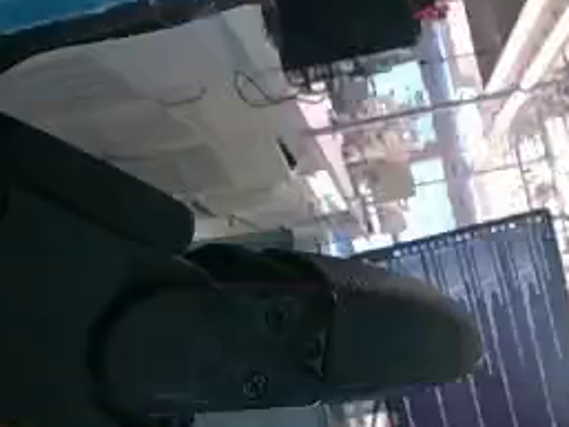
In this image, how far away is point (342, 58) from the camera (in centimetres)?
218.7

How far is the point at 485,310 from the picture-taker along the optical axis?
4.872 ft

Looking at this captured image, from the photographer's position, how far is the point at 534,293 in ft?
4.842

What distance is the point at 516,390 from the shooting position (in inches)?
58.27

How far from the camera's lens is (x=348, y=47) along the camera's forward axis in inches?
85.37

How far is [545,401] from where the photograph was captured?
1.475 metres

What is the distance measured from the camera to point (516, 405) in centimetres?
148.0

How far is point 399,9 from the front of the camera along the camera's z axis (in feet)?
7.058

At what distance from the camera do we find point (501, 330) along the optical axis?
1.482 m
